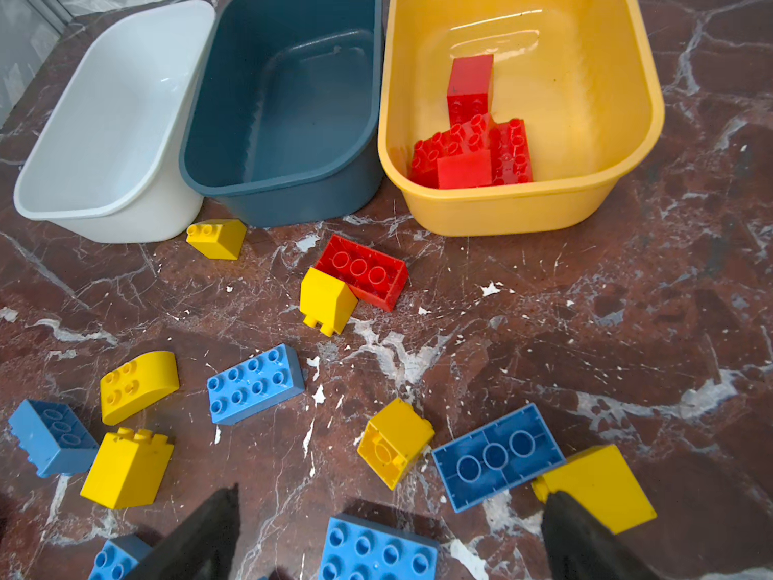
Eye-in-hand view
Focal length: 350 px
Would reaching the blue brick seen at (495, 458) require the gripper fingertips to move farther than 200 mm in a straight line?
No
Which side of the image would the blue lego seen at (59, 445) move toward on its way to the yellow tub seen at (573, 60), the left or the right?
right
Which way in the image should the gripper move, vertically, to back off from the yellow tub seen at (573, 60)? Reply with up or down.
down
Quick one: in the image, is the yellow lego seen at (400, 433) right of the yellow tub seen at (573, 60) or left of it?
left
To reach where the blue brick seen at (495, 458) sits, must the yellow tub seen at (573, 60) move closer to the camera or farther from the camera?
closer
